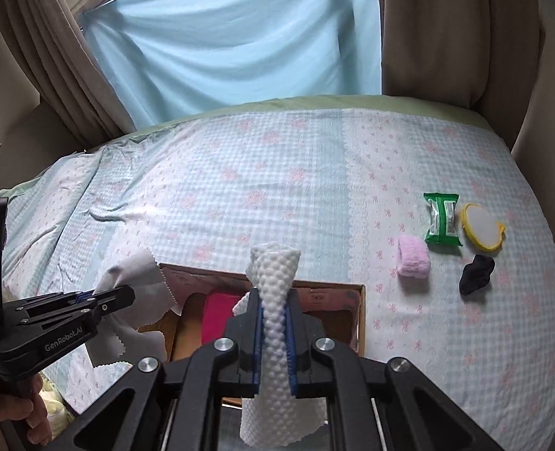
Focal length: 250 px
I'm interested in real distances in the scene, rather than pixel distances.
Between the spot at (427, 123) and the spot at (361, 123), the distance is 204 mm.
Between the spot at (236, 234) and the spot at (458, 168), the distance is 546 mm.
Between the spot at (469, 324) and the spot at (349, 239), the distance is 278 mm.
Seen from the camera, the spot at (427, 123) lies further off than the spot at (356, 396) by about 511 mm.
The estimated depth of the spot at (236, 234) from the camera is 496 mm.
